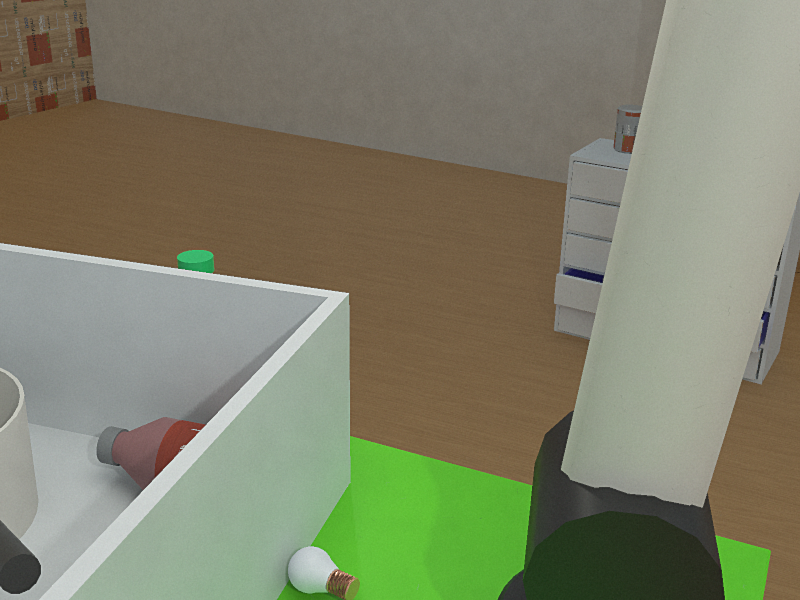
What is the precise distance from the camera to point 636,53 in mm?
3484

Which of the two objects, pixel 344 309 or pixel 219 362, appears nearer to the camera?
pixel 344 309

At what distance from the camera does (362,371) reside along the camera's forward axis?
2340 mm

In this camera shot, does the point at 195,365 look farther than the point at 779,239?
Yes

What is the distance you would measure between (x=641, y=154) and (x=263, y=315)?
1.181ft

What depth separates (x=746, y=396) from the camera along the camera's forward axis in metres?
2.257

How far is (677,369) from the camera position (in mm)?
470

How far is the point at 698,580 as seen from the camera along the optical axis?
49.7cm

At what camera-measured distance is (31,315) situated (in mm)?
801

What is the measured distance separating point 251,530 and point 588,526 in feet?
0.710

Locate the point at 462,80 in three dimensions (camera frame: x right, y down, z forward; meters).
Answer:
(0.257, -0.902, 3.895)

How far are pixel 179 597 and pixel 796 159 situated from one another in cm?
38.2

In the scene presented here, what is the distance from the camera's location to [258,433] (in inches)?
22.95

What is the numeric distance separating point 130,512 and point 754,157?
338 millimetres

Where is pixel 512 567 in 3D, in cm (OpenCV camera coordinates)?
(8.2, 19.4, 68.8)

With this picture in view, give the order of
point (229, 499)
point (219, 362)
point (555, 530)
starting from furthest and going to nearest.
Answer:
1. point (219, 362)
2. point (229, 499)
3. point (555, 530)

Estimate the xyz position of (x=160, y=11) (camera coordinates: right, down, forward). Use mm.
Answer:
(-1170, -1409, 4629)

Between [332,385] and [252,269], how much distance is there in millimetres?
2268

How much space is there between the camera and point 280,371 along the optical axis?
60.3 cm

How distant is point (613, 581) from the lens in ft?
1.665

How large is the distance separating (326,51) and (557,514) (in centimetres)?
390.3

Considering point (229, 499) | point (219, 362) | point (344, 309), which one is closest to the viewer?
point (229, 499)

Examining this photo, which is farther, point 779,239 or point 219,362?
point 219,362
